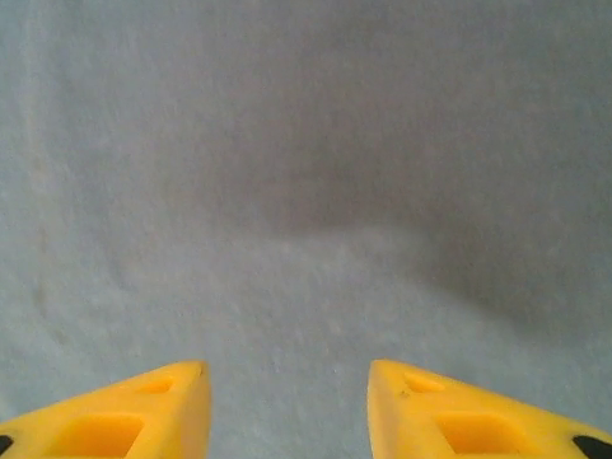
[request] What is the depth value of the spot at pixel (272, 301)? (in mm)
[reply] 133 mm
[request] I'd like the distance from the camera to the spot at pixel (234, 218). (in mm)
[reply] 131 mm
[request] How far is the spot at pixel (365, 151) from me, looking through this camera? (in mm)
[reply] 116 mm
[request] Depth reading at the spot at pixel (493, 201)? (in mm)
[reply] 110 mm
[request] Report the depth value at the spot at pixel (443, 113). (in mm)
[reply] 109 mm
